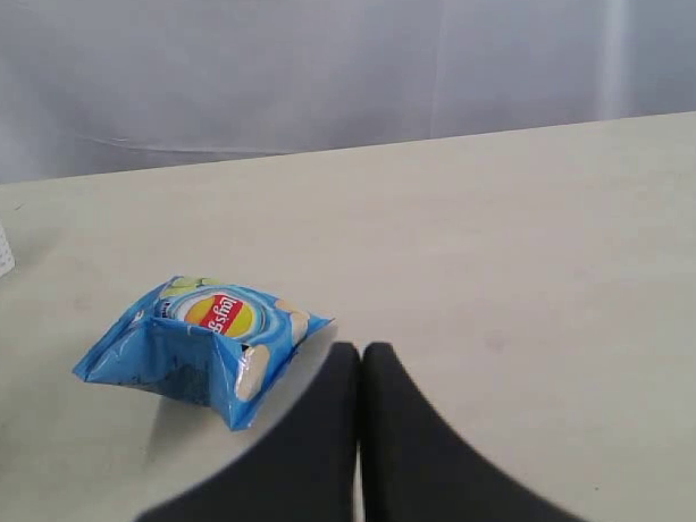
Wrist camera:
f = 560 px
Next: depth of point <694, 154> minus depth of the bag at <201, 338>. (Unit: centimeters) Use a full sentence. The additional distance from the camera to point <694, 154>, beyond the bag at <201, 338>, is 24.0 cm.
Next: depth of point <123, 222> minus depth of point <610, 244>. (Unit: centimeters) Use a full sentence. The additional distance from the camera to point <123, 222>, beyond point <610, 244>, is 12.9 cm.
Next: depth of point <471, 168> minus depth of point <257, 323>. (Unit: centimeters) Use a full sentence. The additional distance from the camera to point <471, 168>, beyond point <257, 323>, is 23.9 cm.
